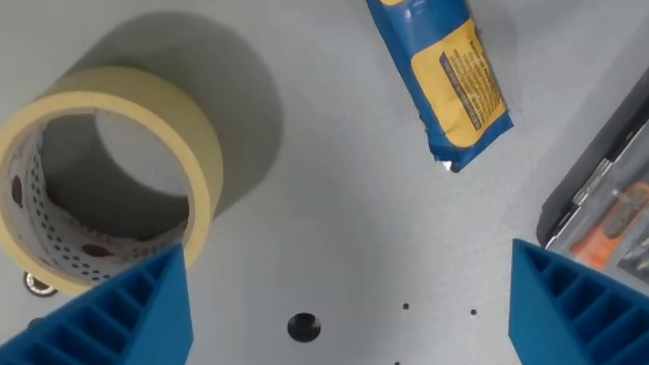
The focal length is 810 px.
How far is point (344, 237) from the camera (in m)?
0.408
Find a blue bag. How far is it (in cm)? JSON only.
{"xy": [421, 35], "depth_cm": 33.9}
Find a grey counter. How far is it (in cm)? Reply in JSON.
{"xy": [323, 245], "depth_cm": 41.0}
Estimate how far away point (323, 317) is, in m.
0.428
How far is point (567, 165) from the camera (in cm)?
39.4
